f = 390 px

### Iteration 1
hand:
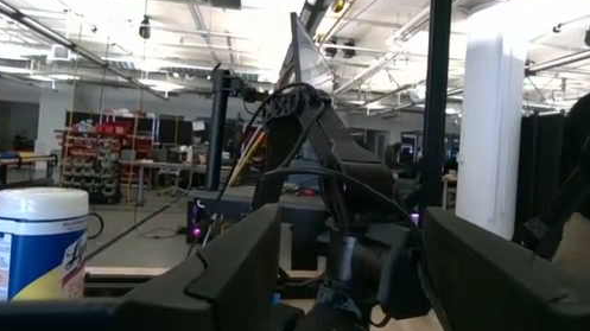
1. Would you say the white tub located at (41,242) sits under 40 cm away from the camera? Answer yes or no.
no
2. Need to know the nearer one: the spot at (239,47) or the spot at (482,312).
spot at (482,312)
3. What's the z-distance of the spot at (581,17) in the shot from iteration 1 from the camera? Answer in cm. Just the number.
326
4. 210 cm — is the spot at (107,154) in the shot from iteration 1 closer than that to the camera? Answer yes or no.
no

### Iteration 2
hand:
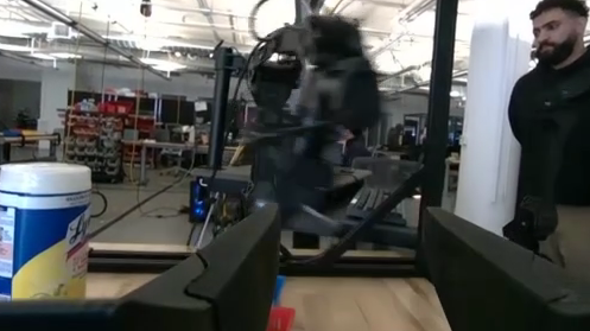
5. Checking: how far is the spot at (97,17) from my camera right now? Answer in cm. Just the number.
486
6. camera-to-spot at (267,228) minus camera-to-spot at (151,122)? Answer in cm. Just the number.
-483
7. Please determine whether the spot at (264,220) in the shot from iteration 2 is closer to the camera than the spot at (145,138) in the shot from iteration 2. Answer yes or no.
yes
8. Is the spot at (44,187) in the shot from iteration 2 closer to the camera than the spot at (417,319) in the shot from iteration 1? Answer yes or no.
yes

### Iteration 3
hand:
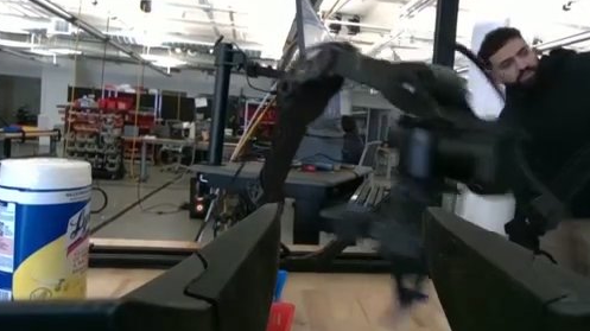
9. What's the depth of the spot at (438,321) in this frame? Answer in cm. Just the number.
61
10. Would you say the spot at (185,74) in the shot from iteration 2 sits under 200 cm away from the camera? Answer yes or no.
no
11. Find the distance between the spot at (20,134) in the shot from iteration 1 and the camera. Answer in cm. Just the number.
489

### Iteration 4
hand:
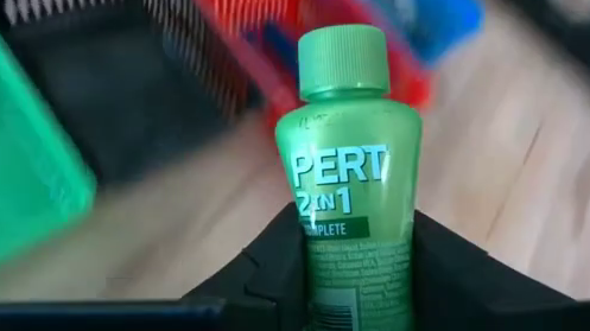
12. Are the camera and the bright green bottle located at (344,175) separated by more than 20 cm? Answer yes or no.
no

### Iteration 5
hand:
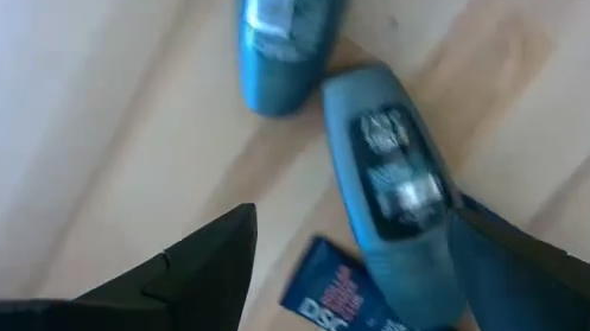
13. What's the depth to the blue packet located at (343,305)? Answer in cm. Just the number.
22
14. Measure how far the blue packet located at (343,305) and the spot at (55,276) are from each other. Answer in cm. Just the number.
17

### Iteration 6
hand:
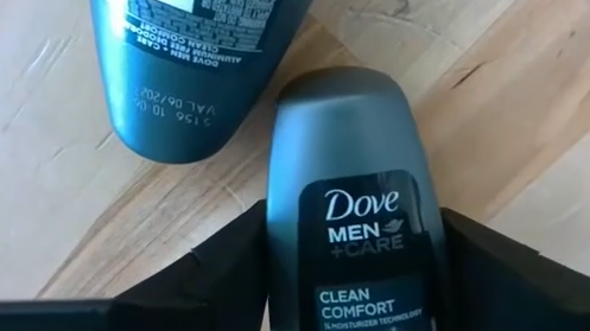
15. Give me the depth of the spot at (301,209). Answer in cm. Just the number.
8
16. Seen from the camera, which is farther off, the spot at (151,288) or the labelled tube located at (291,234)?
labelled tube located at (291,234)
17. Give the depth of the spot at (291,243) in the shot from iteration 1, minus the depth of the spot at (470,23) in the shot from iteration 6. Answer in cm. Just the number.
98
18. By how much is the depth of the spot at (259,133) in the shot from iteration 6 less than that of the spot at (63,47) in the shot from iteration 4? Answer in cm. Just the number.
15
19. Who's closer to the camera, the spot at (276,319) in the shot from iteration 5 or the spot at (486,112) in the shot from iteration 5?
spot at (486,112) in the shot from iteration 5
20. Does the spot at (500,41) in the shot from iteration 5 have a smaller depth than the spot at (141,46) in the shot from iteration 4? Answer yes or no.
yes
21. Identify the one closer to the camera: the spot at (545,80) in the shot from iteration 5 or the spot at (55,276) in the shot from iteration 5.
spot at (545,80) in the shot from iteration 5
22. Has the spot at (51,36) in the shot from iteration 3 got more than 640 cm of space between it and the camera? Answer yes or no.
no
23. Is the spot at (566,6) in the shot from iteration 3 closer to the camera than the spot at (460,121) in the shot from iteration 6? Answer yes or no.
no
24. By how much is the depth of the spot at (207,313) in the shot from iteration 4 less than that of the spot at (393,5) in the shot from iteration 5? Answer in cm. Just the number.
15
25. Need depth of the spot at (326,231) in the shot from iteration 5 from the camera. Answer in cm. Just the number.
22
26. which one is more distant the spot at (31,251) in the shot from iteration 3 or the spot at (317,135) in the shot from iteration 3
spot at (317,135) in the shot from iteration 3
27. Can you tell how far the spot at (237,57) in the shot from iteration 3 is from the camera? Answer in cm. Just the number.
116
